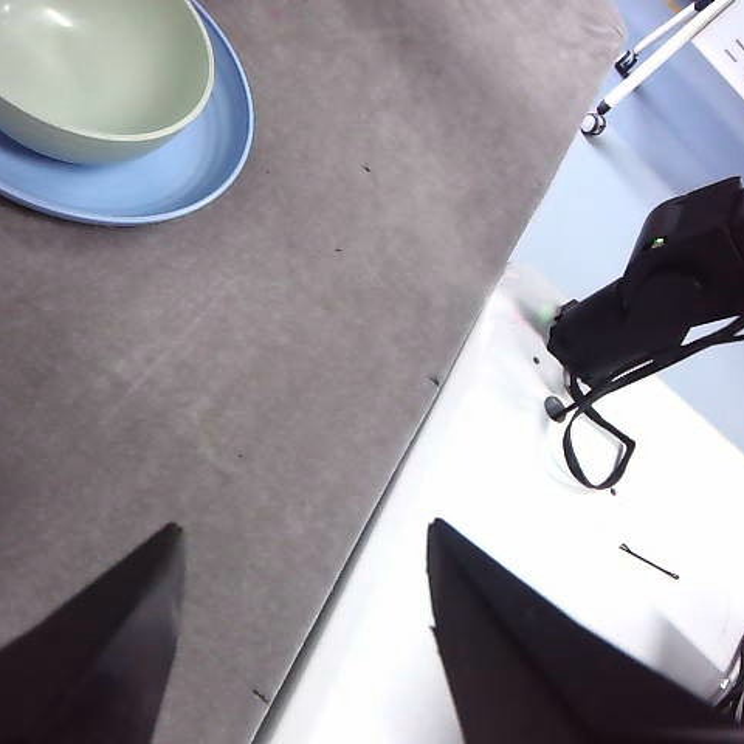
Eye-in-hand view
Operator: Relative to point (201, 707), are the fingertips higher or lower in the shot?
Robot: The fingertips are higher in the shot.
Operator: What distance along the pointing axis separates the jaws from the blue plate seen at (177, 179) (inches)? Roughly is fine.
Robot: I'd say 13 inches.
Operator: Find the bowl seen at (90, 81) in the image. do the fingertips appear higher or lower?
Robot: In the image, the fingertips appear lower than the bowl seen at (90, 81).
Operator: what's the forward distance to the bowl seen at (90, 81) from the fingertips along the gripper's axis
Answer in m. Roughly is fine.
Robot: Around 0.34 metres to go.
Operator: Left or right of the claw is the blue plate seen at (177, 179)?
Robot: Left for the blue plate seen at (177, 179).
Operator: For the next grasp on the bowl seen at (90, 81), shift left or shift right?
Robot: Confirmed: left.
